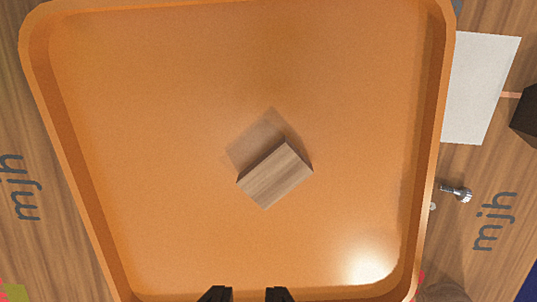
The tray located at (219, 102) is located 0.10 m from the end effector's fingertips.
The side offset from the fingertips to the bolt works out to 0.12 m to the right.
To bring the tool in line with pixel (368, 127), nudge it right.
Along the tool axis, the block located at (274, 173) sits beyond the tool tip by 0.08 m.
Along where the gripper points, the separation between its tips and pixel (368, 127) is 0.09 m.
